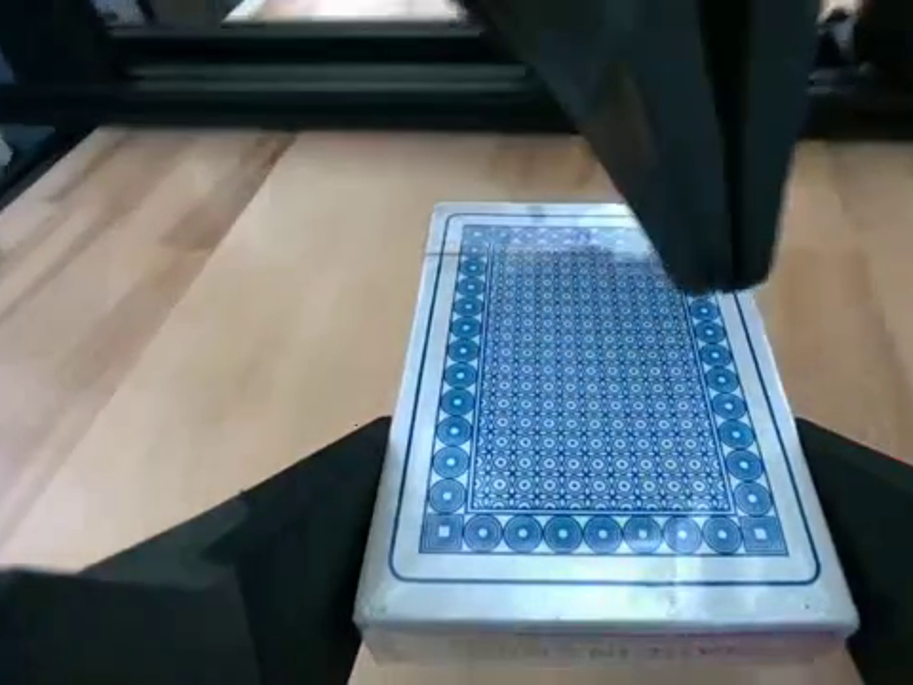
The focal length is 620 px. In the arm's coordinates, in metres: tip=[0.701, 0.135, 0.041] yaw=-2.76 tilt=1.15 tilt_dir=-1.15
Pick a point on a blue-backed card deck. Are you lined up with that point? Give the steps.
Blue-backed card deck: pixel (602, 429)
Where the gripper would land if lowered vertically: (599, 450)
Gap right in the image ≈ 0.001 m
Gap up in the image ≈ 0.000 m
Image right, in the arm's axes = (cos(yaw), sin(yaw)) = (cos(-2.76), sin(-2.76)) = (-0.928, -0.372)
Image up, in the arm's axes = (-sin(yaw), cos(yaw)) = (0.372, -0.928)
Move = gap right × image right + gap up × image up = 0.001 × (-0.928, -0.372) + 0.000 × (0.372, -0.928) = (-0.001, 0.000) m
New position = tip + move = (0.701, 0.135) + (-0.001, 0.000) = (0.700, 0.135) m
Distance to move = √((-0.001)² + 0.000²) = 0.001 m
Lined up (within 0.02 m)? 0.001 < 0.02, so yes
